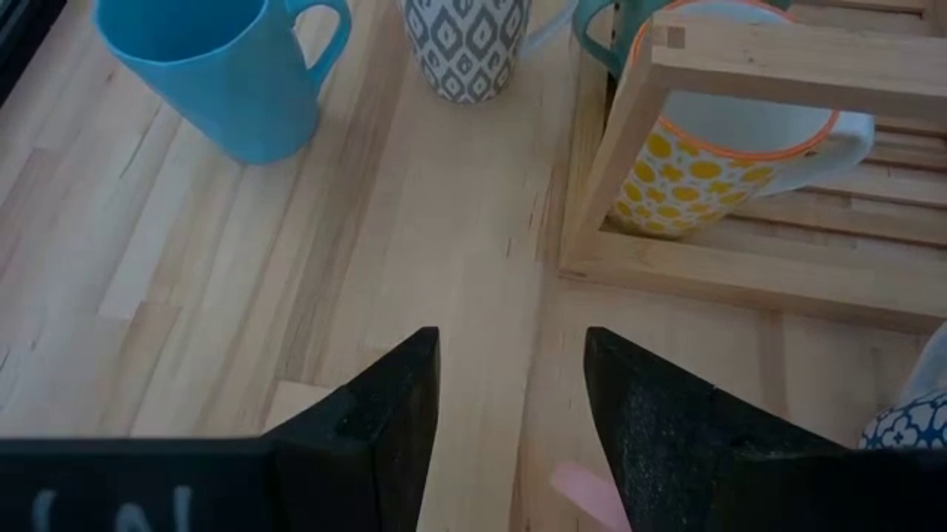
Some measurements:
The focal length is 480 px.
**Question:** Suppose someone rolled the handle near (844, 154) directly at the grey-patterned mug near (465, 31). Would it head toward the left or right of the photo?
**Answer:** Left

**Question:** Exchanging the grey-patterned mug near (465, 31) with the handle near (844, 154), does the grey-patterned mug near (465, 31) travel toward the image's right or left side?
**Answer:** Right

**Question:** Taking x to grow rightward, would the offset dx = x_object - x_centre for the blue mug near (225, 87) be negative or positive?
**Answer:** Negative

**Question:** When a scanner sweeps this picture from top to bottom, does it reach the grey-patterned mug near (465, 31) earlier than the yellow-dotted mug near (734, 148)?
**Answer:** Yes

